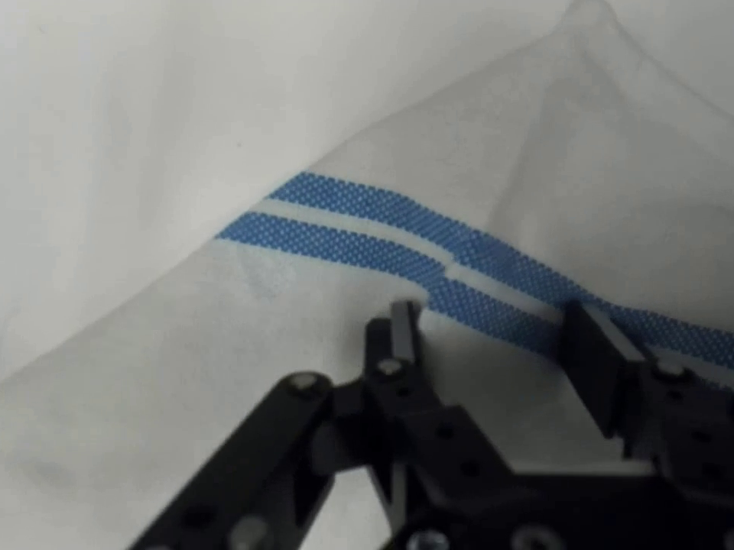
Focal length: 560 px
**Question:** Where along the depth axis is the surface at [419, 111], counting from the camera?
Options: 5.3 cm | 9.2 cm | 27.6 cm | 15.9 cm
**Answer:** 15.9 cm

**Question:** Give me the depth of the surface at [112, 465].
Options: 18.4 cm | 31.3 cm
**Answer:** 18.4 cm

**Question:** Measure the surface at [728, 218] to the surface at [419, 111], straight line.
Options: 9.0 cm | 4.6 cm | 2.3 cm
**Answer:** 9.0 cm

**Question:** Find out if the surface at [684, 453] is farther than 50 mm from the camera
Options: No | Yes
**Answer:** Yes

